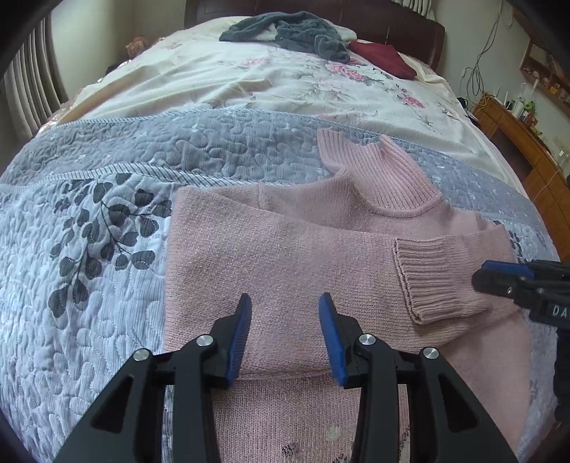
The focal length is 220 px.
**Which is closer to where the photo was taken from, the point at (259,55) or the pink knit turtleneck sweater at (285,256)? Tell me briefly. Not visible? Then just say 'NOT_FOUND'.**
The pink knit turtleneck sweater at (285,256).

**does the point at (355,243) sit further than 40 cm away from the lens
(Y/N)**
N

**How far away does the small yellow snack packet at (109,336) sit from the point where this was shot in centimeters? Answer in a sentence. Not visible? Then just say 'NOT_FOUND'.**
NOT_FOUND

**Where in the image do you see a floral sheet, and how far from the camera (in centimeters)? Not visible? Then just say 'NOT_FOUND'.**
(285,82), 42.0 cm

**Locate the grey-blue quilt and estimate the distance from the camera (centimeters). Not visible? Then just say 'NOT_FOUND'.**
(106,249), 15.3 cm

